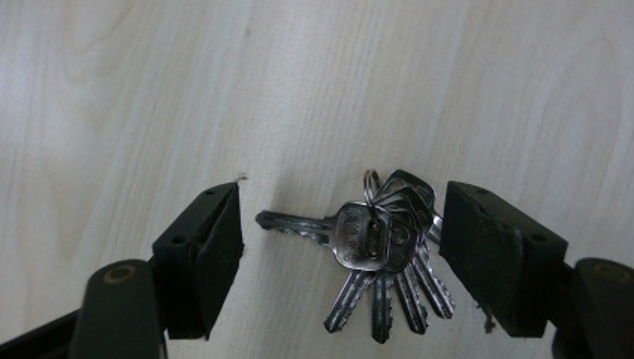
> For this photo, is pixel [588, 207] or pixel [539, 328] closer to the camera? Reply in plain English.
Pixel [539, 328] is closer.
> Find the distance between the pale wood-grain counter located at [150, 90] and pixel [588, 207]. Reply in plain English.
It comes to 6.9 inches.
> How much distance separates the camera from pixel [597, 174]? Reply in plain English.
4.6 inches or so.
